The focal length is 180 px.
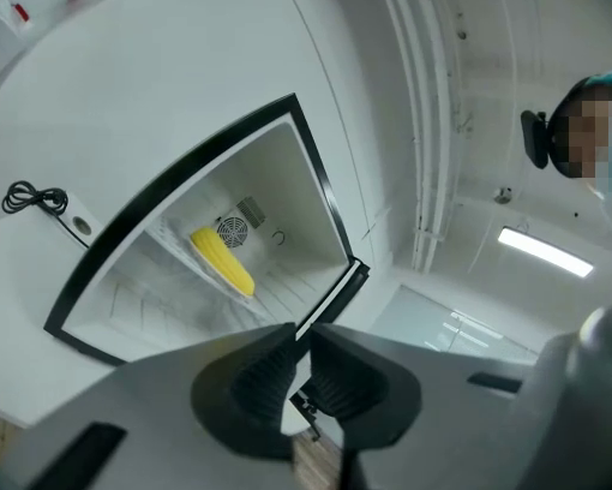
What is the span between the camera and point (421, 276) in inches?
106.23

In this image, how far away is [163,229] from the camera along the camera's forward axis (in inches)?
9.56

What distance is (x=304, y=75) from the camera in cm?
81.0

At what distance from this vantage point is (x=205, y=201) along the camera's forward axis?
0.367 metres

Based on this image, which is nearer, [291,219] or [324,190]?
[324,190]

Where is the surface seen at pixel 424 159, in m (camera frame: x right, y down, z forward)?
(1.124, -0.805, 1.429)

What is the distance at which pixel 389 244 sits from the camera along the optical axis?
2.440 m

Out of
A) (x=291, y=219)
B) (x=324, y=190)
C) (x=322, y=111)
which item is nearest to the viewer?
(x=324, y=190)

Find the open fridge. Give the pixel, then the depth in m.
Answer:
[313,198], 0.330 m

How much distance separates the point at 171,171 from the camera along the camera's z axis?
154 mm

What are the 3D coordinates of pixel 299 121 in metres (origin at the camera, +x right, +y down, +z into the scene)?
(-0.009, -0.177, 0.227)

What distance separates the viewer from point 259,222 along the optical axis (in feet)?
1.583

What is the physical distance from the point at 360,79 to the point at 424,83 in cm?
61.1

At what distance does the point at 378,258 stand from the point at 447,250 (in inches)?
57.75

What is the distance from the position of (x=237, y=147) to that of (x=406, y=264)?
328.7 cm

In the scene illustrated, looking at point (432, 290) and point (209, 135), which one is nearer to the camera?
point (209, 135)

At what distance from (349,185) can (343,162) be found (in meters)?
0.209

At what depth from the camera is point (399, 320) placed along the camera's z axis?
8.672 feet
